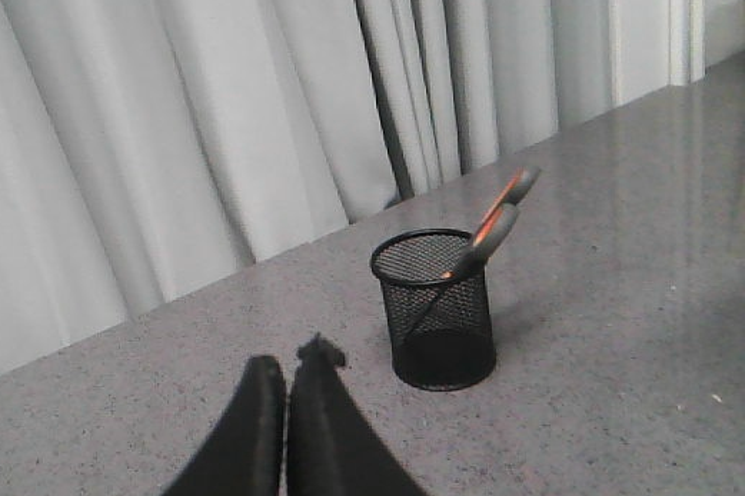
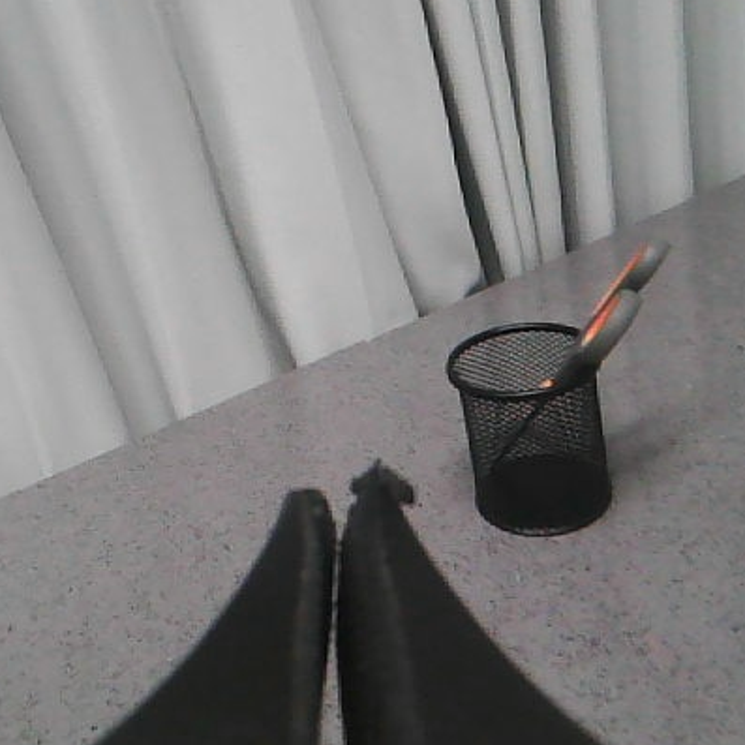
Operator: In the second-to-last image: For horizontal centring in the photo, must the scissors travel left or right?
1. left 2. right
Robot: 1.
